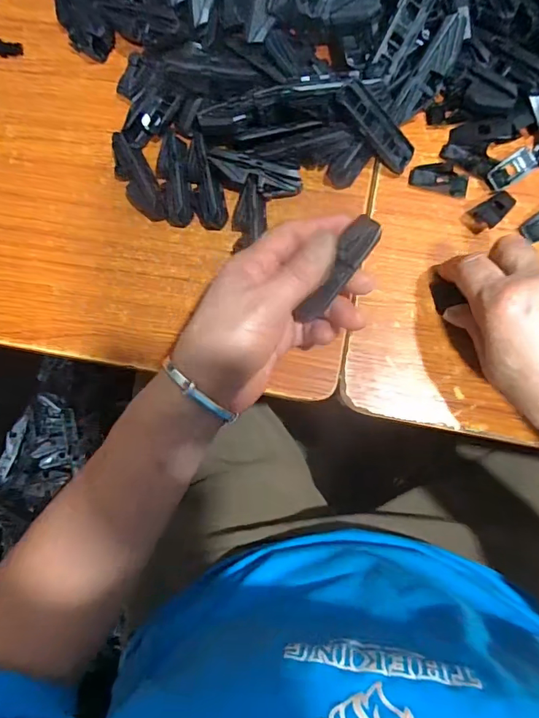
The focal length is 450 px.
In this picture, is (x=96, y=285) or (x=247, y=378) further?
(x=96, y=285)

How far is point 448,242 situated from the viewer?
13.18 inches

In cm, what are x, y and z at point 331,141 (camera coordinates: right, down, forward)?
(4.5, -15.9, 33.1)

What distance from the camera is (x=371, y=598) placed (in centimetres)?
30.0

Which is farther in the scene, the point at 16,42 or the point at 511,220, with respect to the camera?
the point at 16,42

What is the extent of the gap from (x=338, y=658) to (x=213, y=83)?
1.234 ft

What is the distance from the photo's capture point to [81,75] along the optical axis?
0.388 meters

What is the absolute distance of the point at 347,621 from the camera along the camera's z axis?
27.2 cm

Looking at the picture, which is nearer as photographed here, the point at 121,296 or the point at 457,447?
the point at 121,296

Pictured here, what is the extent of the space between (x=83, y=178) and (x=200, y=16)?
15.1cm

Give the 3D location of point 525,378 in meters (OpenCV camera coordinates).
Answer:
(0.136, 0.010, 0.241)

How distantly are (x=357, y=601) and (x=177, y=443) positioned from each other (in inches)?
6.34

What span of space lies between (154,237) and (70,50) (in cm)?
19.1

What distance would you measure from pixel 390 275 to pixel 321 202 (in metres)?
0.077

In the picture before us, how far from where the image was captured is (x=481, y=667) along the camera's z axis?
0.220 m

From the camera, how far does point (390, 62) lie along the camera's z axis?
1.053ft

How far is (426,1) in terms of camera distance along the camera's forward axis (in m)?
0.306

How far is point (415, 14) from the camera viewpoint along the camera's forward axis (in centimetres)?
31.0

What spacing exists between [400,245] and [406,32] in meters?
0.143

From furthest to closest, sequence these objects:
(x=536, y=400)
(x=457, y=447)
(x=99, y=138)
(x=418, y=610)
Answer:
(x=457, y=447) → (x=99, y=138) → (x=418, y=610) → (x=536, y=400)

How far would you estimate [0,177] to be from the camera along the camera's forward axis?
37.7 cm

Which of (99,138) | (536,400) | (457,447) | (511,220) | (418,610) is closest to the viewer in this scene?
(536,400)

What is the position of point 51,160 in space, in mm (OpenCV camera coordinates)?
(-181, -165, 378)
